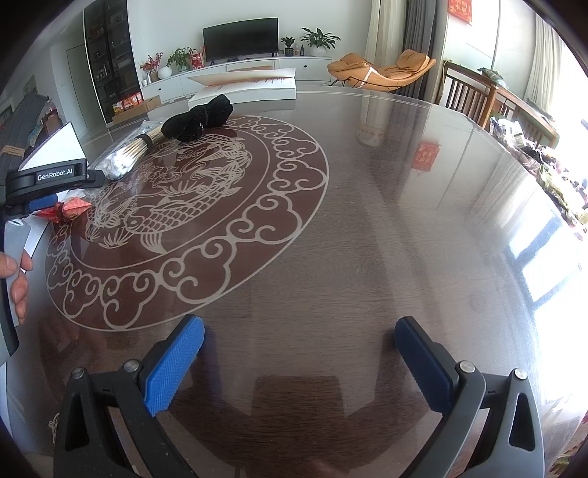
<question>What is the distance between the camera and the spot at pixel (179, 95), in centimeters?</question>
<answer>About 204.0 centimeters.</answer>
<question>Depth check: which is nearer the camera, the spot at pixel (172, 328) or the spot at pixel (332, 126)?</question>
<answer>The spot at pixel (172, 328).</answer>
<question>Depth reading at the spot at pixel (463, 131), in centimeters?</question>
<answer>About 32.3 centimeters.</answer>
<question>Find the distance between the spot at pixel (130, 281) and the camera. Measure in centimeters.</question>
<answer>About 12.8 centimeters.</answer>
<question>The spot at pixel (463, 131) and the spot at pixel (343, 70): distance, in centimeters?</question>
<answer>About 159.6 centimeters.</answer>
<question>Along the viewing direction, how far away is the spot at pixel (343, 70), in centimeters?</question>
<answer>About 136.0 centimeters.</answer>
